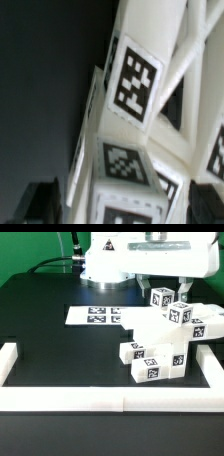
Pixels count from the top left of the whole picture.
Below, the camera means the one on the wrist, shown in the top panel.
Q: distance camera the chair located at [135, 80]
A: about 4 in
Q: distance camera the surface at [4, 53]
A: about 7 in
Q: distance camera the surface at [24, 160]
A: about 8 in
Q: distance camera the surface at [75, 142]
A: about 8 in
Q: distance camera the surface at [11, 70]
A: about 7 in
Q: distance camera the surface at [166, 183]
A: about 4 in
